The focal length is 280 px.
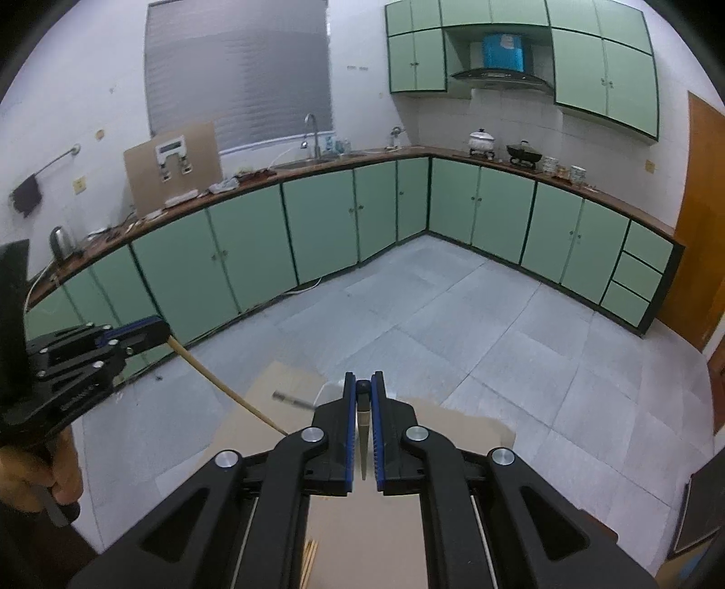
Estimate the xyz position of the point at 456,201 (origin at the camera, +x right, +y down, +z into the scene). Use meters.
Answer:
(0.787, -0.890, 2.109)

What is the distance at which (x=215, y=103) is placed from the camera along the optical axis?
49.73 inches

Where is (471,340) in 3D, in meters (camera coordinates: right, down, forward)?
(0.592, 0.174, 1.422)

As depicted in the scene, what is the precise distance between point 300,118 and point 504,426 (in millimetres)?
2243

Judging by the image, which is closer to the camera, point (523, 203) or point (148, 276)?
point (148, 276)

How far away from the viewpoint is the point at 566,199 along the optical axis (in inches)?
54.52

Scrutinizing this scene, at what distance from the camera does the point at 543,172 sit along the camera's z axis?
5.126 ft

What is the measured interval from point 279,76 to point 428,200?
165.1cm

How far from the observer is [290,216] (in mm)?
1527

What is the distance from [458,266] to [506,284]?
404 mm

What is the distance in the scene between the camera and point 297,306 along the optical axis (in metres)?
1.721

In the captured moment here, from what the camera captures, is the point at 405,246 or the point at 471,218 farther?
the point at 405,246

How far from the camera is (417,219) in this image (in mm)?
2330

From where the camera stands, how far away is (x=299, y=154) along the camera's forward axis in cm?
187.3

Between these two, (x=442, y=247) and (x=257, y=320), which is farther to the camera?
(x=442, y=247)

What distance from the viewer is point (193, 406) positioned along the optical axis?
1.125 metres

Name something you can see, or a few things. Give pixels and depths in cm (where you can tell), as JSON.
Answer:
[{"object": "dark stick", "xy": [292, 400], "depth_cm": 60.0}, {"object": "pale stick", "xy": [218, 384]}]

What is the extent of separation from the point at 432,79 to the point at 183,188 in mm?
2088
